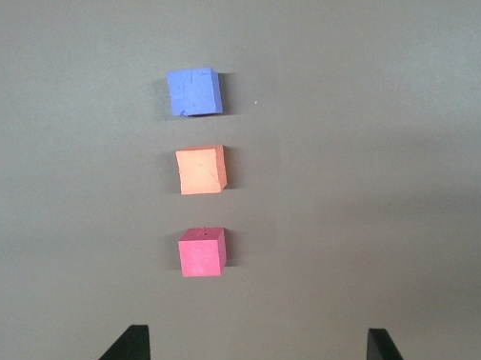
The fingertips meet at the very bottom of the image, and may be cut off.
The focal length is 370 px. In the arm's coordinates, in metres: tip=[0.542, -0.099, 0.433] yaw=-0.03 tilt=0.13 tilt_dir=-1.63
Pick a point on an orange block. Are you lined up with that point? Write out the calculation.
Orange block: pixel (201, 167)
Going straight down, the gripper lands at: (276, 190)
Gap right in the picture ≈ -0.104 m
Gap up in the picture ≈ 0.045 m
Picture right, in the arm's axes = (cos(yaw), sin(yaw)) = (cos(-0.03), sin(-0.03)) = (1.000, -0.030)
Picture up, in the arm's axes = (-sin(yaw), cos(yaw)) = (0.030, 1.000)
Move = gap right × picture right + gap up × picture up = -0.104 × (1.000, -0.030) + 0.045 × (0.030, 1.000) = (-0.103, 0.048) m
Goal = tip + move = (0.542, -0.099) + (-0.103, 0.048) = (0.439, -0.051) m
Distance to move = √((-0.103)² + 0.048²) = 0.114 m
Lined up (within 0.02 m)? 0.114 ≥ 0.02, so no
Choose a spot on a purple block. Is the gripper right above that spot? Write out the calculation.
Purple block: pixel (193, 87)
Going straight down, the gripper lands at: (276, 190)
Gap right in the picture ≈ -0.108 m
Gap up in the picture ≈ 0.154 m
Picture right, in the arm's axes = (cos(yaw), sin(yaw)) = (cos(-0.03), sin(-0.03)) = (1.000, -0.030)
Picture up, in the arm's axes = (-sin(yaw), cos(yaw)) = (0.030, 1.000)
Move = gap right × picture right + gap up × picture up = -0.108 × (1.000, -0.030) + 0.154 × (0.030, 1.000) = (-0.103, 0.157) m
Goal = tip + move = (0.542, -0.099) + (-0.103, 0.157) = (0.439, 0.058) m
Distance to move = √((-0.103)² + 0.157²) = 0.188 m
Lined up (within 0.02 m)? 0.188 ≥ 0.02, so no
